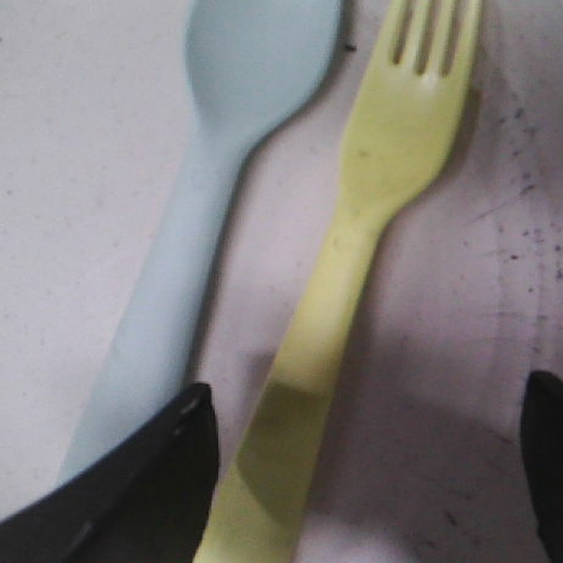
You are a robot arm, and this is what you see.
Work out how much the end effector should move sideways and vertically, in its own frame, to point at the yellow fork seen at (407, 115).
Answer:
right by 0.5 centimeters, up by 5.5 centimeters
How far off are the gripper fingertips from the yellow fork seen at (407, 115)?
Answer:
6.4 centimeters
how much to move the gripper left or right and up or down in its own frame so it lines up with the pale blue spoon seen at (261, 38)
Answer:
left by 2.6 centimeters, up by 7.0 centimeters
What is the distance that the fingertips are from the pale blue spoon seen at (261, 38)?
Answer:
8.4 centimeters
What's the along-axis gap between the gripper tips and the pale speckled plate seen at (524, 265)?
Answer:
3.2 centimeters
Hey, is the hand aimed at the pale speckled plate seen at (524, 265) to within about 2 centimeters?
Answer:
no
